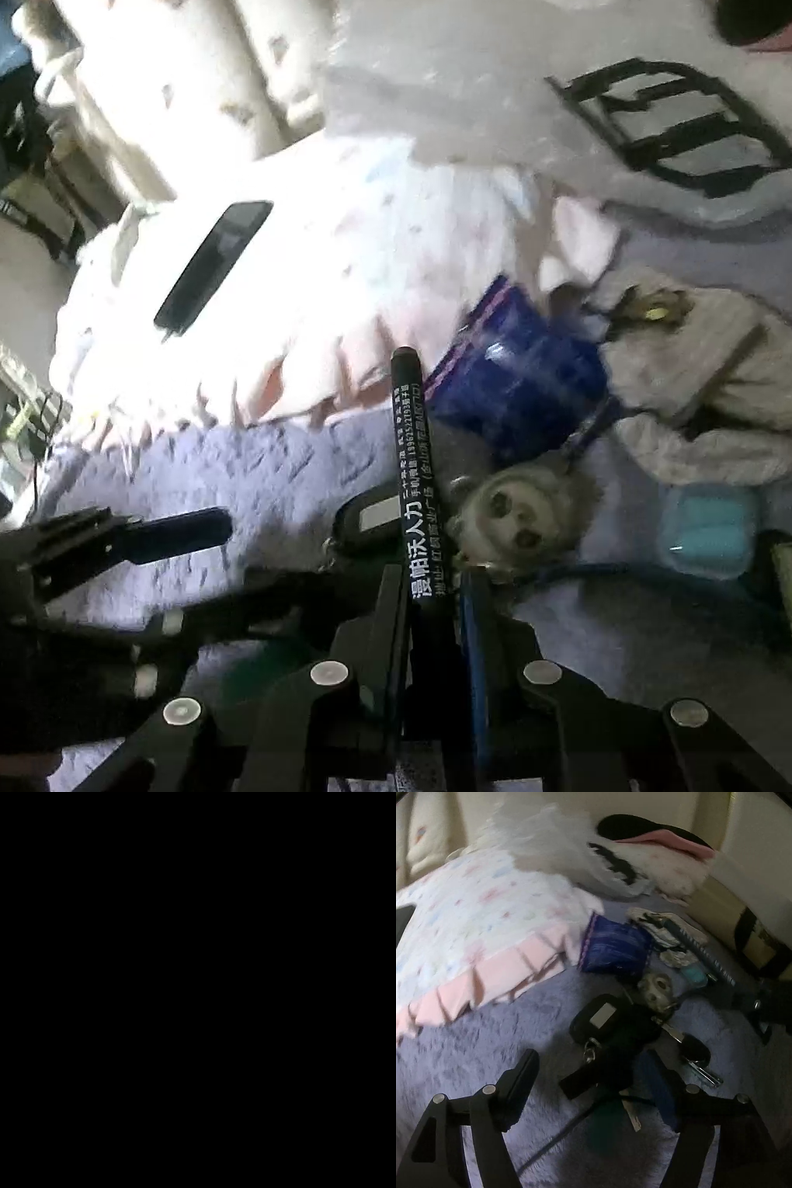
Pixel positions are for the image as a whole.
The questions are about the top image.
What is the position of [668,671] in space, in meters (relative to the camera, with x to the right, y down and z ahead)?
(0.086, 0.085, 0.115)

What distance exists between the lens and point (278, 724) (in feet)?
0.194

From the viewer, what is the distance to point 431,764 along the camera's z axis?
8.2 cm

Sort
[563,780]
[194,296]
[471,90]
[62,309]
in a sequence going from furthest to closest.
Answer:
[62,309] → [194,296] → [471,90] → [563,780]

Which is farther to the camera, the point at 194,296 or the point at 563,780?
the point at 194,296

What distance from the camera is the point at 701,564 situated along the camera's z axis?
128mm

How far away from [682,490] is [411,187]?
237 millimetres

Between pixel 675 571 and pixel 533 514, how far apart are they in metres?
0.055

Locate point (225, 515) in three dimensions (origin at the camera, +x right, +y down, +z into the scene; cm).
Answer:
(-8.3, 5.5, 21.6)

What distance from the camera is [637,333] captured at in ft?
0.514

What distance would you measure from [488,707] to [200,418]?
342 millimetres

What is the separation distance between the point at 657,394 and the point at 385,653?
11.4 cm

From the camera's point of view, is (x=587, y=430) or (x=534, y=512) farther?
(x=587, y=430)

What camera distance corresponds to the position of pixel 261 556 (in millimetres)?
238

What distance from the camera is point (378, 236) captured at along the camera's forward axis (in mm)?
283

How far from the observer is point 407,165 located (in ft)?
0.981

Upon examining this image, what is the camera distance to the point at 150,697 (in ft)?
0.334
